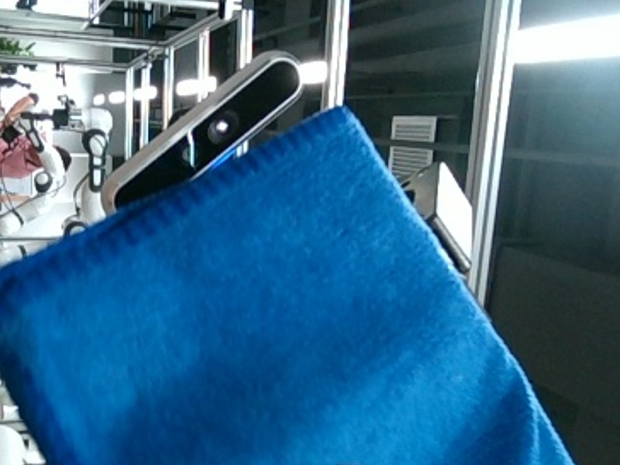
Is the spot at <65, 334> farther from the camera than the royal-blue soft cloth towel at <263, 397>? No.
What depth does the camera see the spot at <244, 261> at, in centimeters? Approx. 17.0 cm.
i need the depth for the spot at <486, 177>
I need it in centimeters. Approx. 108.7 cm.
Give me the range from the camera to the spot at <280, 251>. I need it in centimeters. Approx. 17.6 cm.
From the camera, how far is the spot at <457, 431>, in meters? Approx. 0.189 m.
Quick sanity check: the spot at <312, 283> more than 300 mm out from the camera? No.
